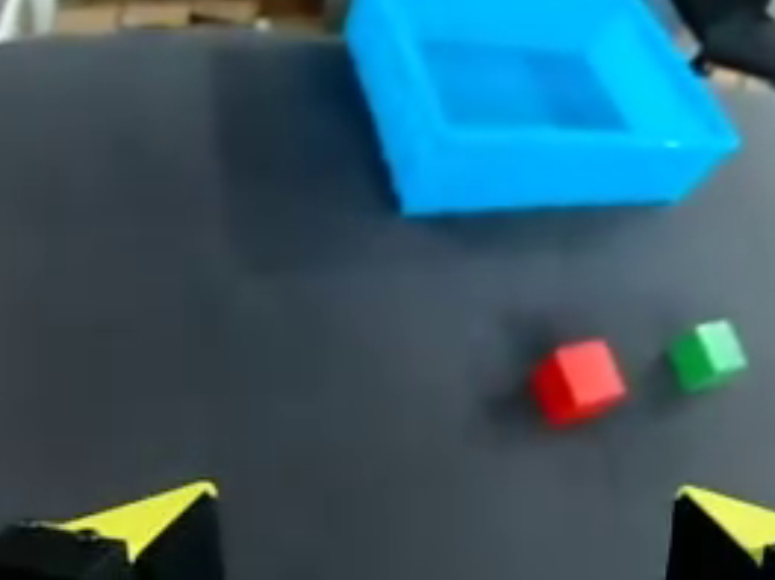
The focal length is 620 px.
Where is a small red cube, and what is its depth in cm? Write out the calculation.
Location: (579, 384)
Edge pixels: (536, 398), (616, 366)
Size in pixels = √((616 - 536)² + (398 - 366)²) = 86 px
Physical size ≈ 4.3 cm
Distance from the camera = focal length · physical size / size in pixels = 620 · 4.3 / 86 = 31.0 cm
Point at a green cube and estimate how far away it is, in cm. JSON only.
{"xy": [708, 354], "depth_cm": 33.0}
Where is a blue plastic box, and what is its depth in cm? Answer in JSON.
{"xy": [525, 89], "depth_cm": 44.2}
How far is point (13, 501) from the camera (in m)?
0.19
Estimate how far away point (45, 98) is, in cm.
29.7
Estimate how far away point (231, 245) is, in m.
0.30
